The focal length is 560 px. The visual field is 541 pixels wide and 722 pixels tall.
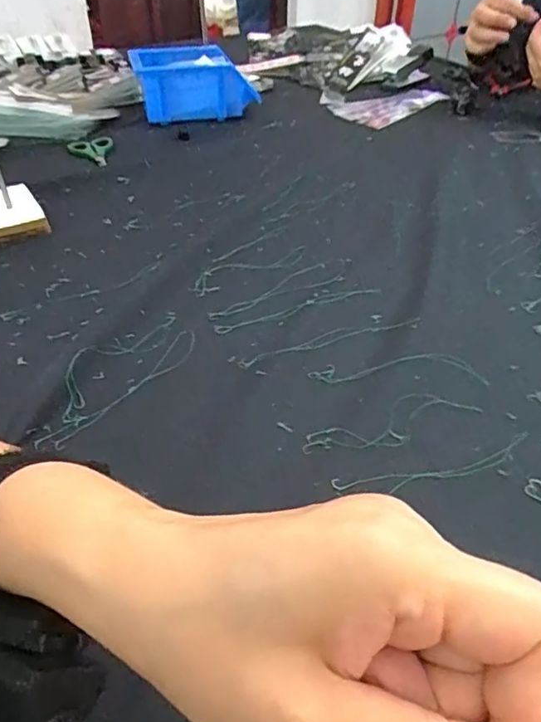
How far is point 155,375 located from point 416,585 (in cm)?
33.2

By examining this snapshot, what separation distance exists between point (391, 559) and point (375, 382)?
0.988ft

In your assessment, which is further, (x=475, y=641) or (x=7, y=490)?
(x=7, y=490)

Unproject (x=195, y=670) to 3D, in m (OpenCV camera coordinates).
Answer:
(-0.019, 0.079, 0.138)

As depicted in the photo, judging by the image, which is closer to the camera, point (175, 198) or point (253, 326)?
point (253, 326)

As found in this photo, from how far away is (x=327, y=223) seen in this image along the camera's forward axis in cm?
62.3

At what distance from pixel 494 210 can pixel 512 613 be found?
0.601 metres

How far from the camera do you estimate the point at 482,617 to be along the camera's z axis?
12.2cm

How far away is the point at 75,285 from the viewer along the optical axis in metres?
0.524

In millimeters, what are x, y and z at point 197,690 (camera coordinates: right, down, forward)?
(-19, 84, 138)

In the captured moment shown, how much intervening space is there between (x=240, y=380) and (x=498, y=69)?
3.001 feet

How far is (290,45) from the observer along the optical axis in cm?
116.4

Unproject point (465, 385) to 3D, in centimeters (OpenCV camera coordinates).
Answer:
(14.6, 1.9, 41.8)

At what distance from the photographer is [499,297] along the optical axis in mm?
515

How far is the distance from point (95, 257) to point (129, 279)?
0.059m

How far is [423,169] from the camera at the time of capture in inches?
28.67

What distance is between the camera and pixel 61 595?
16.3cm

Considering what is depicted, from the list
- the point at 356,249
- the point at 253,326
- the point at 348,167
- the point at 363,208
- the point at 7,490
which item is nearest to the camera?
the point at 7,490

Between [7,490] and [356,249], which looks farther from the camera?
[356,249]

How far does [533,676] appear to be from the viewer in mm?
121

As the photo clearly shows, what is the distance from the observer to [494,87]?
101.4 cm

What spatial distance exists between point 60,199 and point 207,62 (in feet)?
1.119

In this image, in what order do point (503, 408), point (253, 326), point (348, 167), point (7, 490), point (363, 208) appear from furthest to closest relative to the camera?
point (348, 167), point (363, 208), point (253, 326), point (503, 408), point (7, 490)
